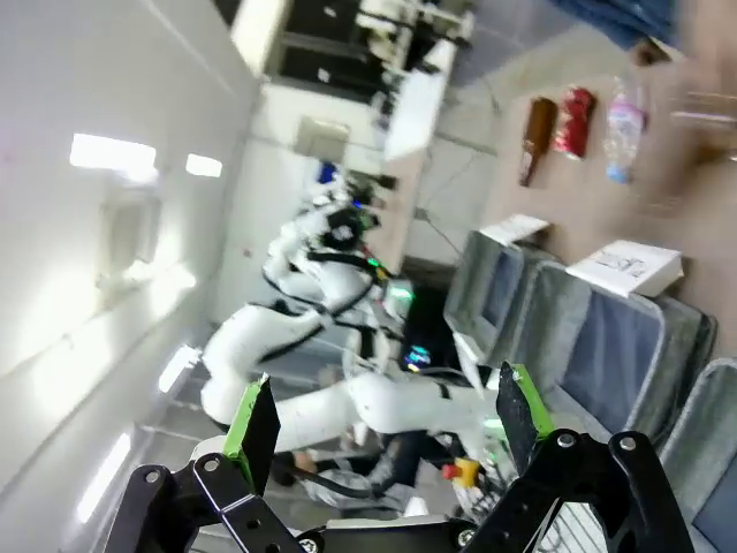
The depth of point [28, 335] is 1.55 m.
Point [159, 241] and point [61, 129] are 1.56 m apart.
In this image, point [310, 86] is behind point [190, 226] by roughly 0.64 m.
Of point [533, 311] and point [61, 129], the more distant from the viewpoint is point [61, 129].
From the look of it, point [159, 241] is 3.03 m from the camera.
The range from the camera to point [615, 183] is 0.55 m.
In the real scene, point [615, 183] and point [190, 226] are separated by 3.71 m, point to point.
